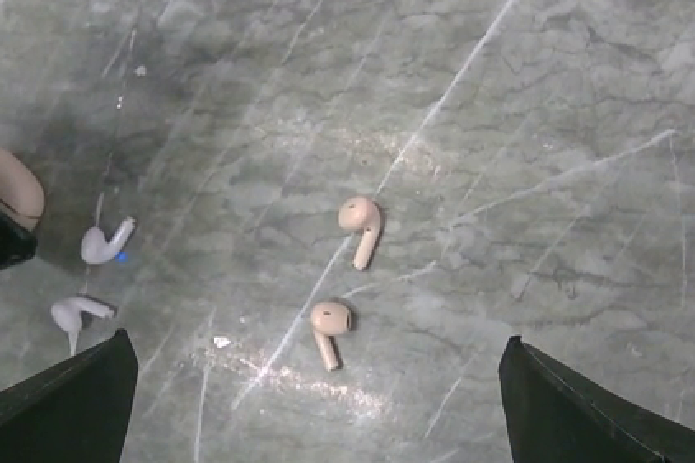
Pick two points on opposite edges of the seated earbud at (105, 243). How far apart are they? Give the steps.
Real size ~ 2.5 cm
Endpoints: (81, 250), (131, 237)
Size in the image = sqrt((131 - 81)**2 + (250 - 237)**2) = 52 px
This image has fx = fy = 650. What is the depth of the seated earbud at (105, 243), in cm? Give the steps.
Distance = focal length * real size / size in the image = 650 * 2.5 / 52 = 31.2 cm
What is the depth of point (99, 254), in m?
0.32
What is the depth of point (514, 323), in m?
0.27
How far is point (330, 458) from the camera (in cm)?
29.6
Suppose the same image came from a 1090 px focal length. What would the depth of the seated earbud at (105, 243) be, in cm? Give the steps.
Distance = focal length * real size / size in the image = 1090 * 2.5 / 52 = 52.4 cm
